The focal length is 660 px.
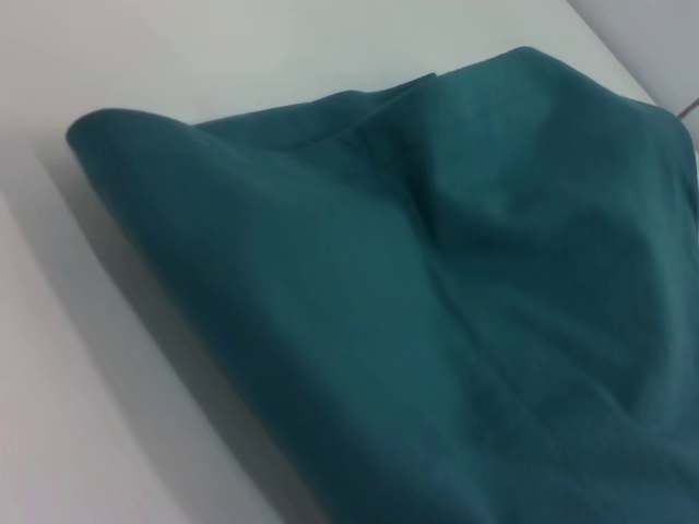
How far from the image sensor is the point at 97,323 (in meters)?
0.199

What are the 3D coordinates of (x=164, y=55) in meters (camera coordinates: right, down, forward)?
(-0.076, -0.091, 0.288)

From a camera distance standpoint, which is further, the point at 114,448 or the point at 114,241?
the point at 114,241

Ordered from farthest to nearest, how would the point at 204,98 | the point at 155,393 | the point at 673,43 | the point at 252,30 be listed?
the point at 673,43 > the point at 252,30 > the point at 204,98 > the point at 155,393

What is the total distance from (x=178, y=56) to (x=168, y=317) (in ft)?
0.443

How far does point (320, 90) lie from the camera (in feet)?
1.114

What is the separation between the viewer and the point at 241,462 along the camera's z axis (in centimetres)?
19.9

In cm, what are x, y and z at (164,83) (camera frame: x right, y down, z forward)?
(-7.4, -7.6, 27.7)

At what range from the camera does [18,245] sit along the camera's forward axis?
7.86 inches

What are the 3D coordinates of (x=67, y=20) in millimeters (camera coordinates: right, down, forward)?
(-109, -98, 267)

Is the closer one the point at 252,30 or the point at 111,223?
the point at 111,223

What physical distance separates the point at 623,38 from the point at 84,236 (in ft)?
2.021

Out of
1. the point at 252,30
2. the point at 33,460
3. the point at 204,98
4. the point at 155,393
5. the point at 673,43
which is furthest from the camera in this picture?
the point at 673,43

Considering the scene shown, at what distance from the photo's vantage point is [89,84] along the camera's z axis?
0.254 m

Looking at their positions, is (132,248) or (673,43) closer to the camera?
(132,248)

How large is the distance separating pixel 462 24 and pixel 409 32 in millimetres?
78

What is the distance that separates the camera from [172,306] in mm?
216

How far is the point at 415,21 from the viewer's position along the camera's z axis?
451mm

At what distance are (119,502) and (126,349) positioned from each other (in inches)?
1.77

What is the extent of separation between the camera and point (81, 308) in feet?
0.654

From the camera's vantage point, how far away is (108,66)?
0.266m

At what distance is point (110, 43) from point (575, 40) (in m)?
0.482

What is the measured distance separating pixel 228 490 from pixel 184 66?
185mm
